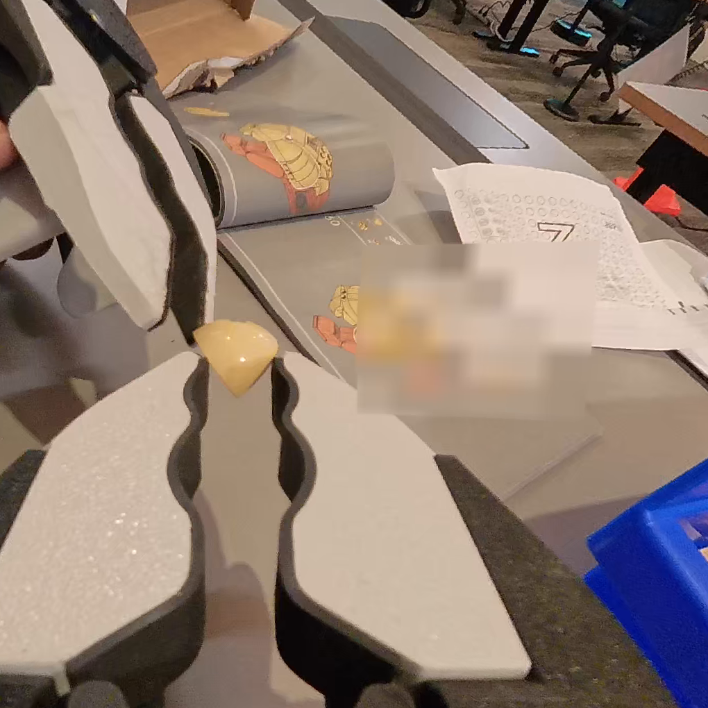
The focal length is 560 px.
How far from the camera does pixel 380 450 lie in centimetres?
9.8

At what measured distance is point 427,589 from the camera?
0.07 m

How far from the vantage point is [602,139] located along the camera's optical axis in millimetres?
4070

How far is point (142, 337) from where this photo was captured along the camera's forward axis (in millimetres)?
225

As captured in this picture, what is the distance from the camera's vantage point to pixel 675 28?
13.846 feet

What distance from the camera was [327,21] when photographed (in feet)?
2.07

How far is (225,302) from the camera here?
0.26 meters

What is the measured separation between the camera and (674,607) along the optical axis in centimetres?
19.1

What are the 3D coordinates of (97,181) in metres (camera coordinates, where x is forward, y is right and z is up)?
(0.118, -0.058, 0.038)

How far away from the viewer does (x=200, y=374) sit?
4.54 inches
